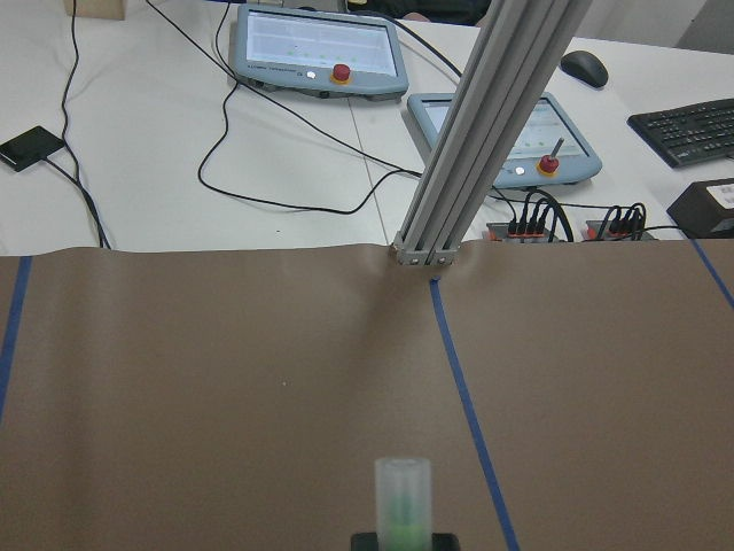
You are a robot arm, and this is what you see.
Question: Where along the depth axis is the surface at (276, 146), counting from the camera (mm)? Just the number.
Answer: 819

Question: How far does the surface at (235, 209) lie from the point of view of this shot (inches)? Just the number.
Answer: 28.7

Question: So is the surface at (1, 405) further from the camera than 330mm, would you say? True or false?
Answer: True

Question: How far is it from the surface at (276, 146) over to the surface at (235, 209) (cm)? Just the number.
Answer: 14.7

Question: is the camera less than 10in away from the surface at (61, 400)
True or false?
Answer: False

